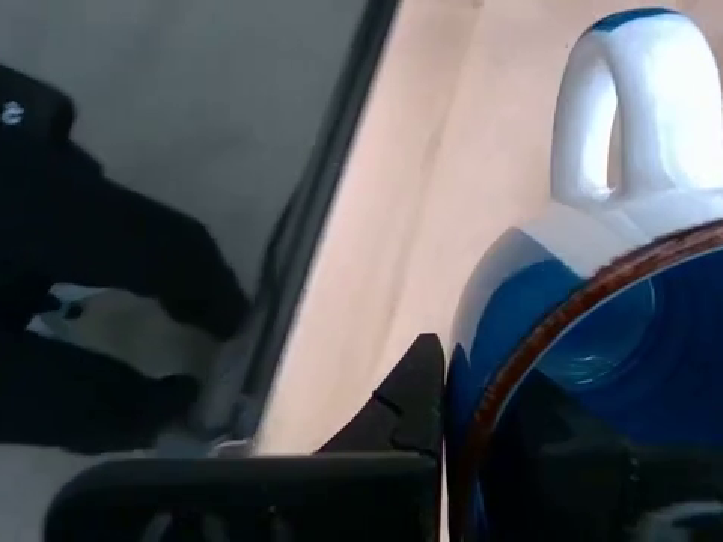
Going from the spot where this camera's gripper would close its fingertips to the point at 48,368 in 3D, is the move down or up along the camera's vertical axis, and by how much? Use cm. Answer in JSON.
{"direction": "down", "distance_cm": 8.6}

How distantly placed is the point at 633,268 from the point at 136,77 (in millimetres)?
1394

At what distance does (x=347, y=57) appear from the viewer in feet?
1.050

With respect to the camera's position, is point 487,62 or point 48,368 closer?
point 487,62

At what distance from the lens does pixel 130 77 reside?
4.074ft

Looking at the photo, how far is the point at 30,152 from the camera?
0.551m

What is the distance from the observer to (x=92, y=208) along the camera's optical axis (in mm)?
570

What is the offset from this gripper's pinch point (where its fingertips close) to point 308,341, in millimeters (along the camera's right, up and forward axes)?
(-49, -19, 162)

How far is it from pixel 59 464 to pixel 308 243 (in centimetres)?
103.1

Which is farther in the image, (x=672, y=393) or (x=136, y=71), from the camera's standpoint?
(x=136, y=71)

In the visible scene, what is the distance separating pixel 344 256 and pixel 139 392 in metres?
0.488

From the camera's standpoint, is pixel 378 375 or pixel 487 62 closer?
pixel 378 375

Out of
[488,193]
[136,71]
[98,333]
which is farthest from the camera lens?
[136,71]

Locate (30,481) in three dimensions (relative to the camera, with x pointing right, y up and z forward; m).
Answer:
(-0.657, -0.419, 1.034)

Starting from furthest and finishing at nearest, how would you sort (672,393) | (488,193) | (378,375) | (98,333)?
(98,333) > (488,193) > (378,375) > (672,393)

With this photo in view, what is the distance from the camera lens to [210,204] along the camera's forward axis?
3.671 feet

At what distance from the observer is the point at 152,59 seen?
4.108 feet

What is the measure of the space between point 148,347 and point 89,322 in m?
0.150

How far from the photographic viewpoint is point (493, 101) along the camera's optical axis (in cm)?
30.2

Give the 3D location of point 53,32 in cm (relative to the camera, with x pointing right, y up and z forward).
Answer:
(-77.0, 60.1, 130.1)

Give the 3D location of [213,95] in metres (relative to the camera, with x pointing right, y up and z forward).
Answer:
(-0.353, 0.423, 1.213)

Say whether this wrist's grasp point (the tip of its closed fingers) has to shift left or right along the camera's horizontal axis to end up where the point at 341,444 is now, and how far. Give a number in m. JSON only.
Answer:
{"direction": "left", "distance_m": 0.023}

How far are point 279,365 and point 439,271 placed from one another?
0.101 metres

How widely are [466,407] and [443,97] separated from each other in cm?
26.7

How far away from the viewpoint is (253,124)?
1.184 metres

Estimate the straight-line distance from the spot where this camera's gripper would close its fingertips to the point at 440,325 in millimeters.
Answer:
160

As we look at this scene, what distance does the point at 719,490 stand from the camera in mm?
33
